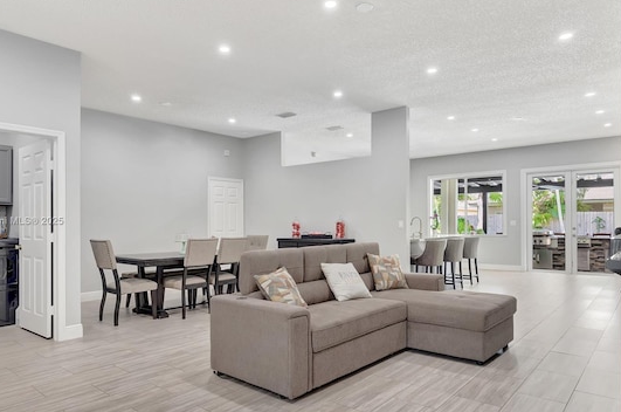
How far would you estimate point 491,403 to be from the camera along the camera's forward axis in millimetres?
2753

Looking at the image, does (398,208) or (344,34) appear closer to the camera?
(344,34)

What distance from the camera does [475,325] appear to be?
11.4 feet

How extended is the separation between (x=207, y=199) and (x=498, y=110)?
534 cm

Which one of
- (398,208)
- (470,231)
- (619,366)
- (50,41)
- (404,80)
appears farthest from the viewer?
(470,231)

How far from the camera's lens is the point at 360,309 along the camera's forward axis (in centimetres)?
343

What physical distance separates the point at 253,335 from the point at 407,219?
436 cm

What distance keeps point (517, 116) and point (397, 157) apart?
2371 millimetres

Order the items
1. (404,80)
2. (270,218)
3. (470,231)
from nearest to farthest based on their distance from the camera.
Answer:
(404,80) < (270,218) < (470,231)

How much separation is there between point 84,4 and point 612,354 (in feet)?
17.4

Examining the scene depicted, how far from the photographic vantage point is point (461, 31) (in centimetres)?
421

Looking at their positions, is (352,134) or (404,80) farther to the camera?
(352,134)

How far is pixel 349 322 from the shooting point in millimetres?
3162

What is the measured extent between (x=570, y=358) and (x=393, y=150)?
397cm

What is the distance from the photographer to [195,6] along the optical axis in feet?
11.8

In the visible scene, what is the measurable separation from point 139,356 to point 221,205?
16.9 feet

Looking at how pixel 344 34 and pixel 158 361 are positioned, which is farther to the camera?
pixel 344 34

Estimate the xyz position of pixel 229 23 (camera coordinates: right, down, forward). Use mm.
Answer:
(-732, -1635, 3932)

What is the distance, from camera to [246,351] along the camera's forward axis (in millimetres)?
2972

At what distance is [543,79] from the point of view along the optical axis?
5.64m

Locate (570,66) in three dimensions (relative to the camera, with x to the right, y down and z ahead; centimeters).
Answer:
(297, -160, 521)

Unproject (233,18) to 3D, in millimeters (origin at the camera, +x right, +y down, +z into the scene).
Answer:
(-681, -1641, 3827)

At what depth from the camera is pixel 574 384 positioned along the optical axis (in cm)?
311
